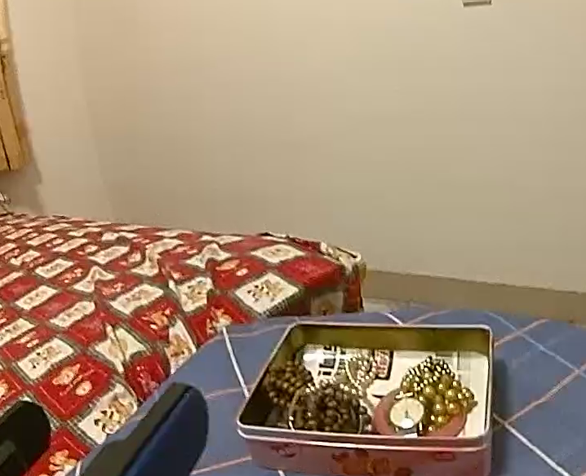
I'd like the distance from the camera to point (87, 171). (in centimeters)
244 centimeters, roughly.

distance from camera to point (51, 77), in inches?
Maybe 87 inches.

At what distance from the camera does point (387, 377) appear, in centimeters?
Estimated at 46 centimeters.

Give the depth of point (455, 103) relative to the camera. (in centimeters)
I'd say 139 centimeters.

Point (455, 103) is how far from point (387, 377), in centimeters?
About 115 centimeters, straight-line.

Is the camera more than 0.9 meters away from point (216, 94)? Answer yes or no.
Yes

